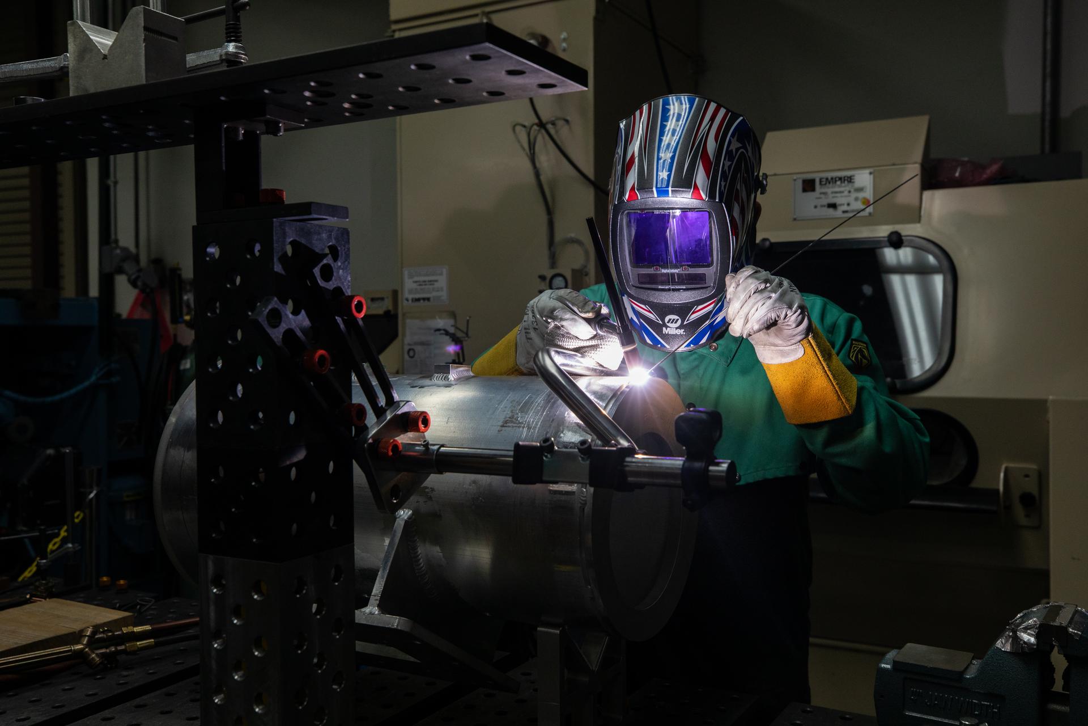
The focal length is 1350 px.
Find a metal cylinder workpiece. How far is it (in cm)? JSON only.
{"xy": [503, 515], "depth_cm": 145.2}
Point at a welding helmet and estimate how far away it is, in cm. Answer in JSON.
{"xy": [682, 216], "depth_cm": 195.1}
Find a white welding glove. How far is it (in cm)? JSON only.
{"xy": [567, 329], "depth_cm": 181.7}
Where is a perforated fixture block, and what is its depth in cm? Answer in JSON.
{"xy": [261, 402], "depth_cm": 123.7}
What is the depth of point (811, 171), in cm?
276.3
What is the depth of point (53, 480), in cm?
271.9
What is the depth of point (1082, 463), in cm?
232.1
